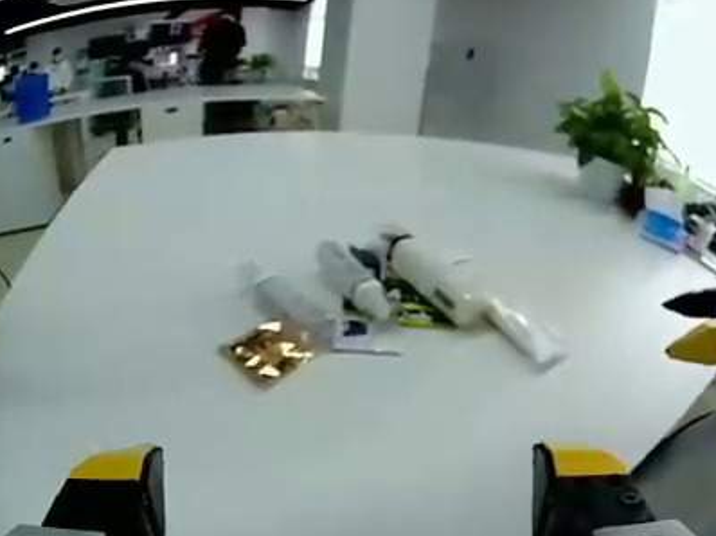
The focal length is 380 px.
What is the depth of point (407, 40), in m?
2.482
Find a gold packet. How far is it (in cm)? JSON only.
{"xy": [274, 348], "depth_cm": 32.5}
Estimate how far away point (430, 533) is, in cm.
19.7
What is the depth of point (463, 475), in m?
0.234
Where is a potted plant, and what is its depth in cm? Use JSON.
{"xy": [610, 128], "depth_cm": 80.4}
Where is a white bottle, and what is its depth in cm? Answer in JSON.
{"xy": [346, 276], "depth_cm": 38.4}
